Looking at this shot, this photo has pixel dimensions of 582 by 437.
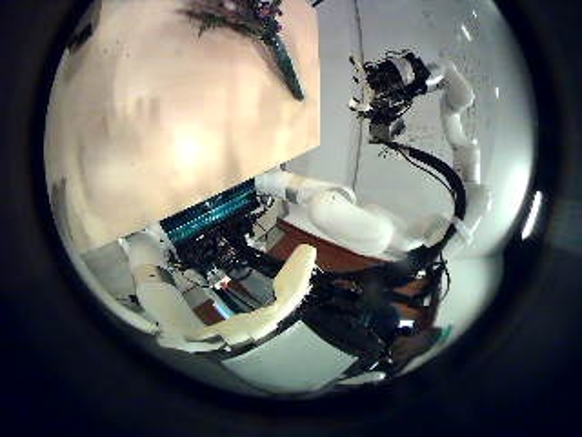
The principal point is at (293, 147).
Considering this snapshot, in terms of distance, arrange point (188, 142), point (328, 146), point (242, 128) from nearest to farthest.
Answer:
point (188, 142), point (242, 128), point (328, 146)

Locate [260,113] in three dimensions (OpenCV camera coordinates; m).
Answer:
(-0.096, -0.100, 0.401)

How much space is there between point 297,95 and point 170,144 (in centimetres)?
43.6

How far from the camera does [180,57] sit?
0.634ft

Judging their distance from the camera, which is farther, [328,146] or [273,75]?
[328,146]

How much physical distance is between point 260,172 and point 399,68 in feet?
1.527

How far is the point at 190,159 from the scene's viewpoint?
250mm

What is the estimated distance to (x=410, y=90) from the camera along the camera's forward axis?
0.270m

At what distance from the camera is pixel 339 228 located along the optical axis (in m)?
0.250

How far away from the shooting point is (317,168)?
1443 millimetres

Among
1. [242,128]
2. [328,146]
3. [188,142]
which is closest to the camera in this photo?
[188,142]

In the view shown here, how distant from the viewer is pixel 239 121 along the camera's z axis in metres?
0.343

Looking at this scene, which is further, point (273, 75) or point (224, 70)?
point (273, 75)

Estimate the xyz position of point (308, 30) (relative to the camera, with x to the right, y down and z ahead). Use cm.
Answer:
(7.2, -56.1, 53.0)

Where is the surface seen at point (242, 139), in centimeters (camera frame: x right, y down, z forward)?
(-13.7, -2.2, 36.1)

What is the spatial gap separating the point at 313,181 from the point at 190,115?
0.348 m

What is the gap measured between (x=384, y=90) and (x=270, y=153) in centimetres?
38.1

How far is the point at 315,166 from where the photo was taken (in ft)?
4.757

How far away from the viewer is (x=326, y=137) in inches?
51.05

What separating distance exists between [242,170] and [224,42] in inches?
13.32

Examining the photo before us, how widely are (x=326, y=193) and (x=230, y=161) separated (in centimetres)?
25.3

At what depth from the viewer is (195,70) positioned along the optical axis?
227mm
